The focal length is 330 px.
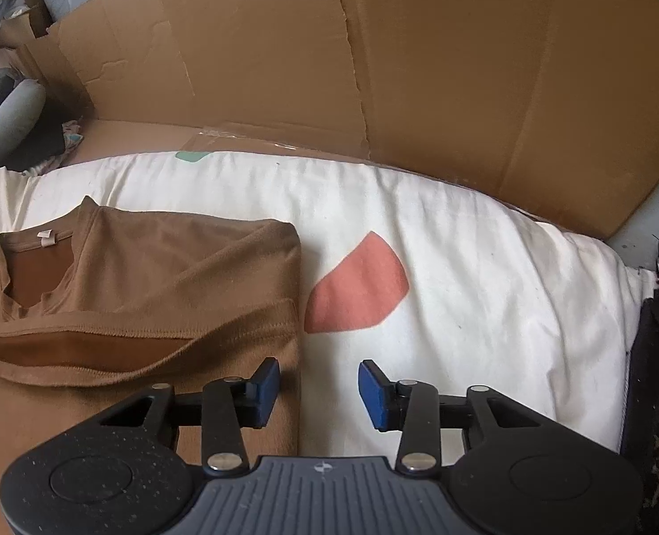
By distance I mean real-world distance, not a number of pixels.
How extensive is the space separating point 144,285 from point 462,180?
0.858 ft

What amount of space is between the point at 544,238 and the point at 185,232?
0.872ft

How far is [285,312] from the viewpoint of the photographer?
190mm

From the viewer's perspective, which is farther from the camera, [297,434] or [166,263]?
[166,263]

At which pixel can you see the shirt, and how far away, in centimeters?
[151, 276], 22.1 centimeters

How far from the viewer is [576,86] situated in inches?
4.93

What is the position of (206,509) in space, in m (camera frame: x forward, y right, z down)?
(0.040, -0.020, 0.039)

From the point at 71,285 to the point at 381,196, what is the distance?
0.887 feet

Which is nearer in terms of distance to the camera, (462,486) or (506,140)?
(462,486)

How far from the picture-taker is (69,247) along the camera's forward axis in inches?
9.93

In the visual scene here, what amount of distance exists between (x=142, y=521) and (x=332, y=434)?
5.76 inches

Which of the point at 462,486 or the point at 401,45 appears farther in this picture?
the point at 401,45

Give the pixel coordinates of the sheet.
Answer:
[462,253]

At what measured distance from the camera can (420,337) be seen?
18.6 centimetres

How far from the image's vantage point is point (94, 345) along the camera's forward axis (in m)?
0.16

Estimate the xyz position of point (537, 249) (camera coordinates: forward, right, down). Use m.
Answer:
(0.194, 0.142, -0.015)

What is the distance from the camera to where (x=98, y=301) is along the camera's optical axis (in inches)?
8.42

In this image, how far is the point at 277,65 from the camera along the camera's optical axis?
0.23 metres

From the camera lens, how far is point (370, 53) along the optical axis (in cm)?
18.5
